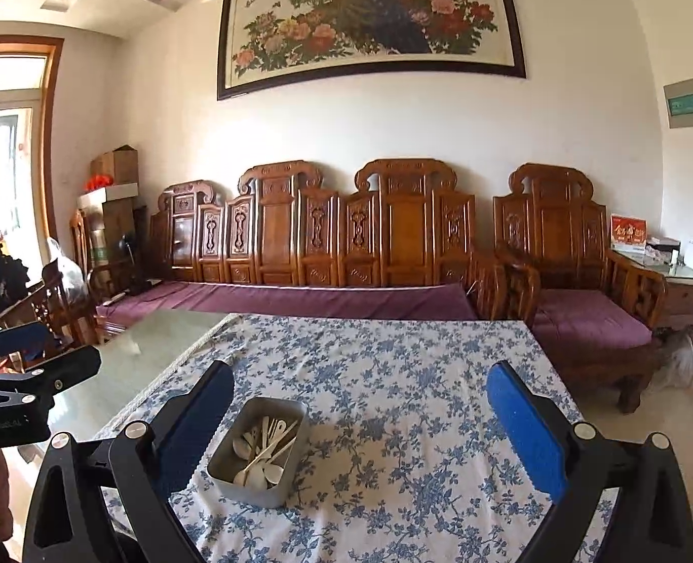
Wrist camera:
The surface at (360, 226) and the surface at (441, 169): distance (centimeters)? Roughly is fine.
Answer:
52
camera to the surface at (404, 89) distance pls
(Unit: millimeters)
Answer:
1416
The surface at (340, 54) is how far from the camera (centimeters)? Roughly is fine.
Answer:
140
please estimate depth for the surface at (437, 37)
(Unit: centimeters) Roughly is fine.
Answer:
125
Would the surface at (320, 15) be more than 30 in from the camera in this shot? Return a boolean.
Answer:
True
